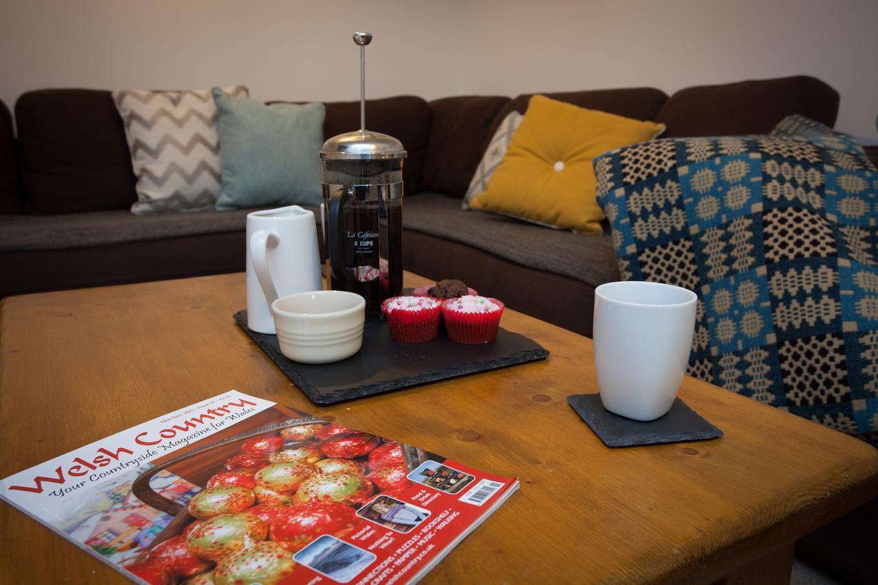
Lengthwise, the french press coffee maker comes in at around 0.37 m.
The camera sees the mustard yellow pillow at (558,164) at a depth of 2.11 m.
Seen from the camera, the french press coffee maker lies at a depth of 1.12 m.
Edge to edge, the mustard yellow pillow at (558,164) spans 0.39 m.
